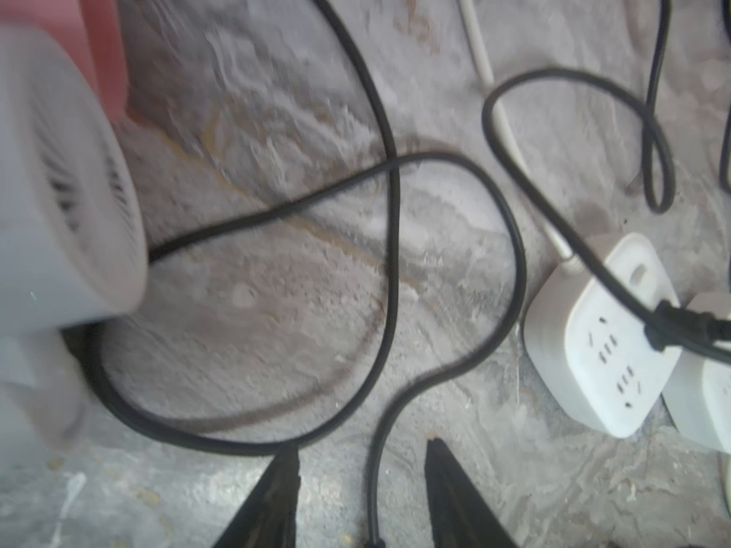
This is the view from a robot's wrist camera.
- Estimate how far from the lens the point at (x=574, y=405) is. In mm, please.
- 182 millimeters
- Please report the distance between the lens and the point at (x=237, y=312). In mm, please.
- 128 millimeters
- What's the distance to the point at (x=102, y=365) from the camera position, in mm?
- 111 millimeters
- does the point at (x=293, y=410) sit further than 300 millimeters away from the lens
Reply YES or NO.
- NO
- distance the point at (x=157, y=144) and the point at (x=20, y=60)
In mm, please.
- 56 millimeters
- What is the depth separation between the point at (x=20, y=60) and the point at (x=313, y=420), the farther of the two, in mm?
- 78 millimeters
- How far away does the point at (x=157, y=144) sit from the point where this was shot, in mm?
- 117 millimeters
